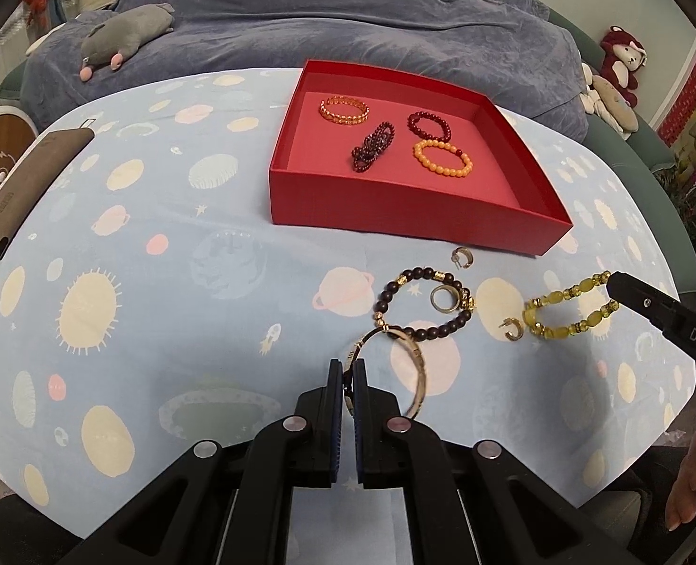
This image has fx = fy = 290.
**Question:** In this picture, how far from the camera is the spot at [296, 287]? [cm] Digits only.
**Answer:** 18.4

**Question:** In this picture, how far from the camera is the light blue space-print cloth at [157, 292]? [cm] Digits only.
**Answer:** 16.7

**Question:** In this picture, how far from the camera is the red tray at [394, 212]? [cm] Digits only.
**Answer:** 19.1

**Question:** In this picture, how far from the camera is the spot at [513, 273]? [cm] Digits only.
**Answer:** 22.2

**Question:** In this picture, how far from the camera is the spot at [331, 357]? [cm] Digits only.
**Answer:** 16.6

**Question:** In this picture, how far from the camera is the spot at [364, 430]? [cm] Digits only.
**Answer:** 7.8

